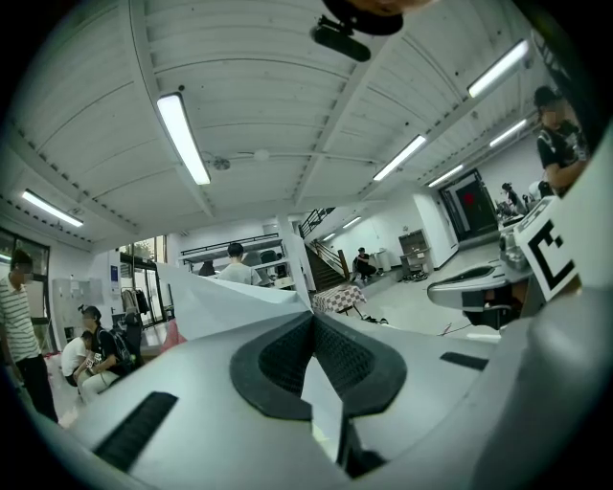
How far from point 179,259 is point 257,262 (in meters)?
1.37

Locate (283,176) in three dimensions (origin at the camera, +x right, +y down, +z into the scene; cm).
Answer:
(-46.4, -120.9, 243.8)

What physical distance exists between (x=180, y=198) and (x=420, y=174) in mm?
5869

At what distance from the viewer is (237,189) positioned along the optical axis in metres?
2.37

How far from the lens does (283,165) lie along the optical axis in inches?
84.31

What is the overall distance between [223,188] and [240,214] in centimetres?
76.9

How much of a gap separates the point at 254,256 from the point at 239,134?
206.2 cm

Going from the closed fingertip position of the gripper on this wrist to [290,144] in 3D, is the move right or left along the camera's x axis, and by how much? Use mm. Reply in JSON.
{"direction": "left", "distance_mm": 274}

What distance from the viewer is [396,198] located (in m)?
4.07

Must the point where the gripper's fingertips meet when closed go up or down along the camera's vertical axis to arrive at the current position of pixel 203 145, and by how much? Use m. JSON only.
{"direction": "up", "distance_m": 1.240}

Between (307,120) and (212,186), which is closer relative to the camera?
(307,120)

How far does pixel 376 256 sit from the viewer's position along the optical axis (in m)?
4.89

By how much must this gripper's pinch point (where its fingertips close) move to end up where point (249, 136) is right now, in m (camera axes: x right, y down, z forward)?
(-0.745, -1.370, 1.342)

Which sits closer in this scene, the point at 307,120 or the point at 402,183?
the point at 307,120

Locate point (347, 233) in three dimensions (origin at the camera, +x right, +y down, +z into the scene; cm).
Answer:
(154.3, -40.2, 585.1)

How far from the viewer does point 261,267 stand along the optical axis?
94.27 inches

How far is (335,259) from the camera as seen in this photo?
5.24m

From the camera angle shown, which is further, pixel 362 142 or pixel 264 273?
pixel 264 273

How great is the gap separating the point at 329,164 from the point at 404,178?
2.68m

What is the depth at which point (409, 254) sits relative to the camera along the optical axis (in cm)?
386.1

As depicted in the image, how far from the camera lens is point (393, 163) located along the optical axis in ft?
6.78

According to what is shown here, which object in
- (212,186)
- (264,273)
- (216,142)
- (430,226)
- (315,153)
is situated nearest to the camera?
(216,142)

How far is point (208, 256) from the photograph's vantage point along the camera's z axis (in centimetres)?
219.8

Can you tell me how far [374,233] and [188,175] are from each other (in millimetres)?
5383

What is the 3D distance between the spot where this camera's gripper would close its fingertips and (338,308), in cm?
226.6

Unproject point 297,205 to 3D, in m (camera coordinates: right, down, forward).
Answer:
(-0.285, -0.883, 3.239)

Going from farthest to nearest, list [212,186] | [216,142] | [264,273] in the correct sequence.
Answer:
1. [264,273]
2. [212,186]
3. [216,142]
